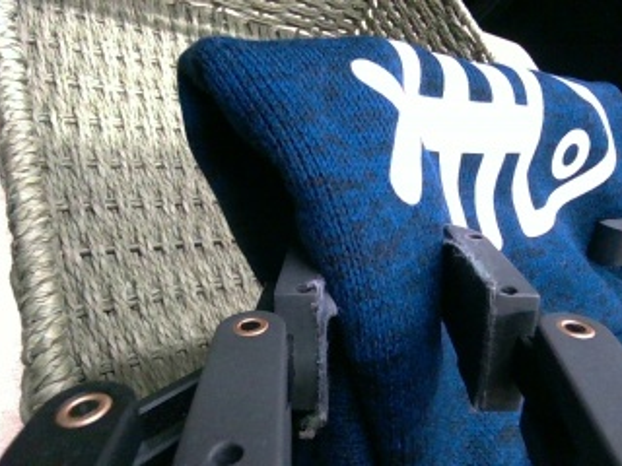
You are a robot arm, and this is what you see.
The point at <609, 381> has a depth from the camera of 5.3 centimetres.
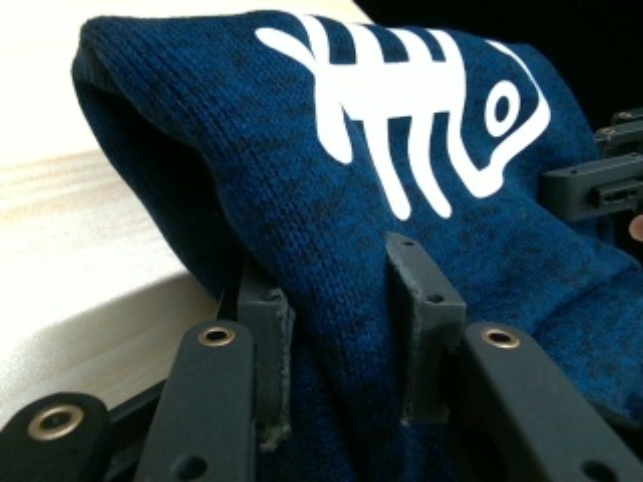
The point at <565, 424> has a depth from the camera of 5.4 centimetres.
